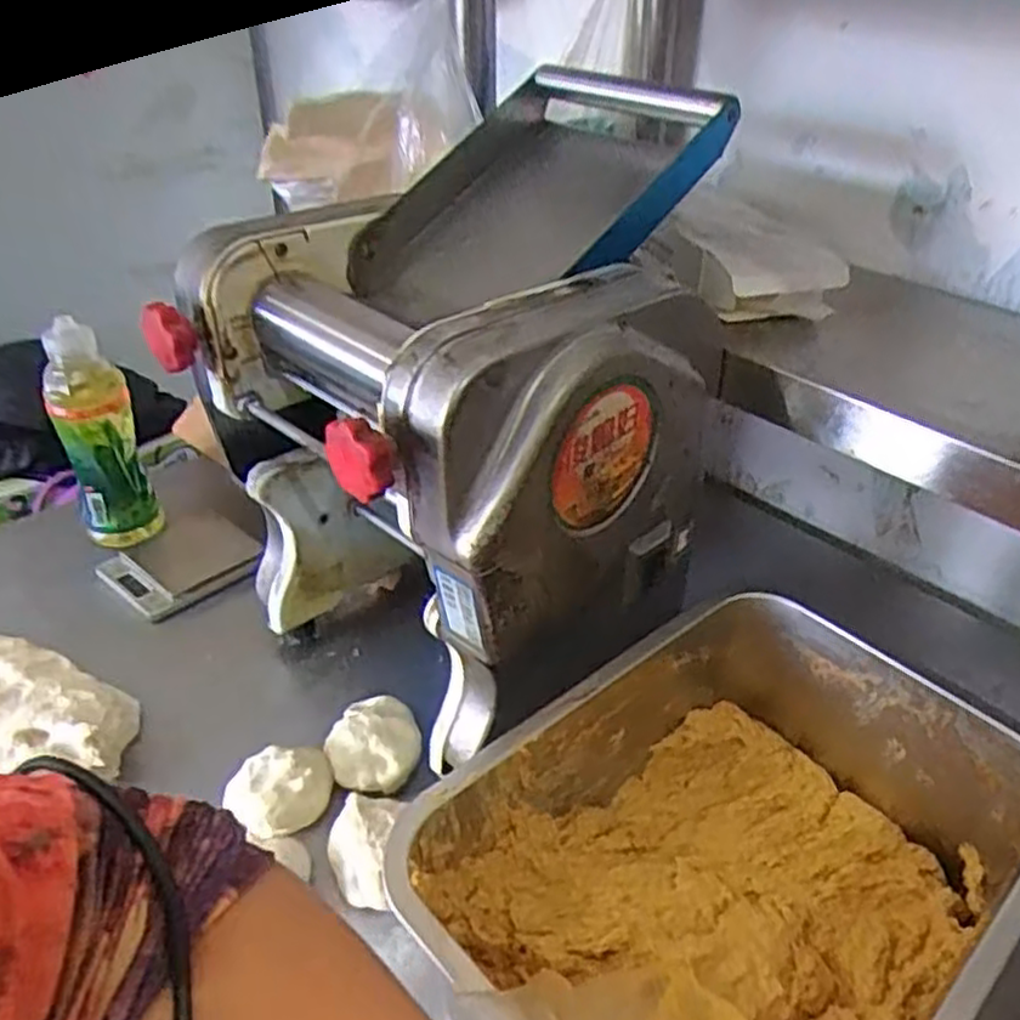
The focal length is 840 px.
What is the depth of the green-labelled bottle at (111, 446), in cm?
80.7
